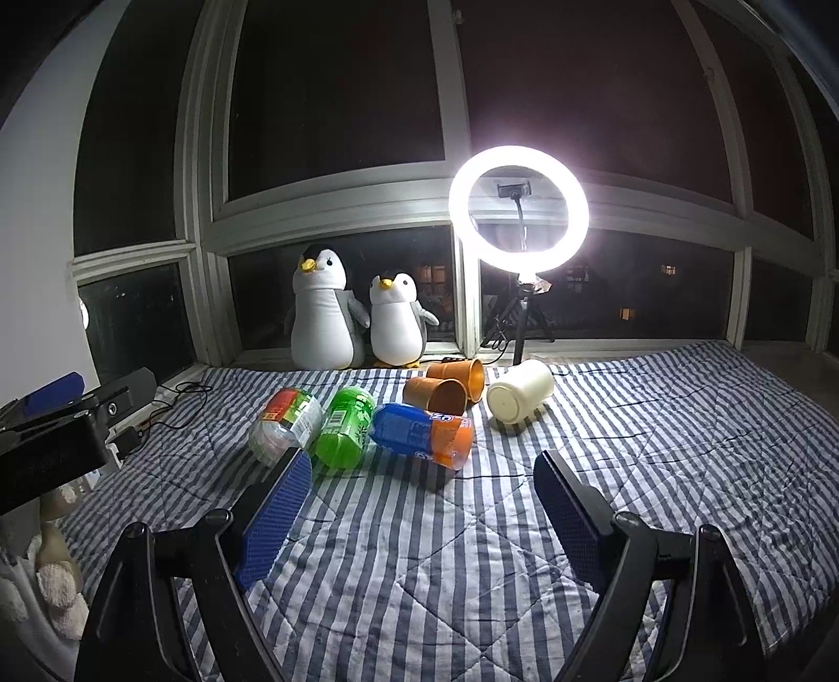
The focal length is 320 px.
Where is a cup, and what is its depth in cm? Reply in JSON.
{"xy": [444, 396], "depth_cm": 48.8}
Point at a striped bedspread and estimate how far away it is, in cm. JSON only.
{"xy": [412, 569], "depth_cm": 25.6}
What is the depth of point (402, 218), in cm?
68.9
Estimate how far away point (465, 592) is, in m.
0.228
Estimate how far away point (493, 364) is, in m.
0.725
